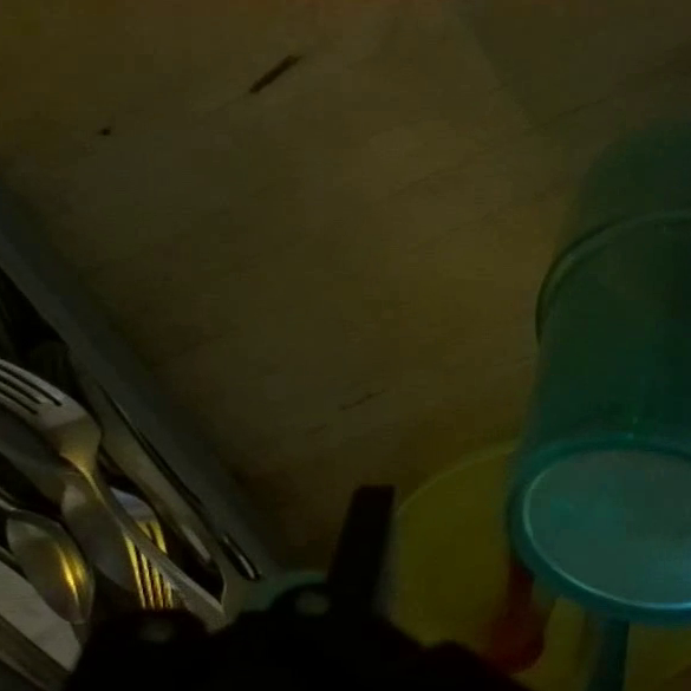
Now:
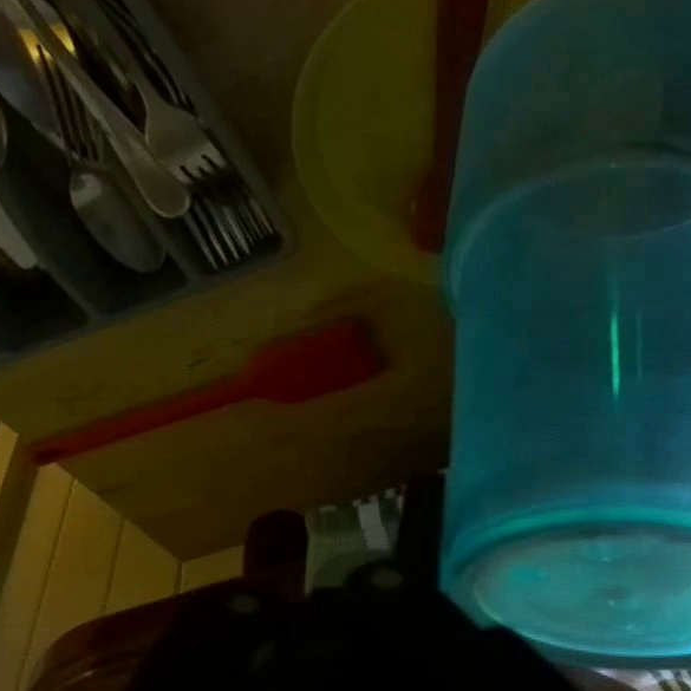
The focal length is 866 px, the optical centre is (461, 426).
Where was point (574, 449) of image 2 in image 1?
moved
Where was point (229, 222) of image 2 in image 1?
hidden
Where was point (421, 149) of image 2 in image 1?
[494, 588]
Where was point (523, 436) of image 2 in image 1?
moved
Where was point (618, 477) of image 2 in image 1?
moved
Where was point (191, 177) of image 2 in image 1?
hidden
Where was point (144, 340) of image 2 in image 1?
out of view
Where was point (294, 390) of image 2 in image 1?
out of view
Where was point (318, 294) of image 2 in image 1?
out of view
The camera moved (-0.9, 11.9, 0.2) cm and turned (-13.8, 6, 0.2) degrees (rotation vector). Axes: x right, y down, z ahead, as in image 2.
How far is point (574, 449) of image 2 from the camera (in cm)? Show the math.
In image 1: it moved, so can't triangulate
Depth by eye ~ 13.8 cm
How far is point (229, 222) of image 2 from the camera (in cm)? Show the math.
In image 1: hidden, so can't triangulate
Depth by eye ~ 43.8 cm
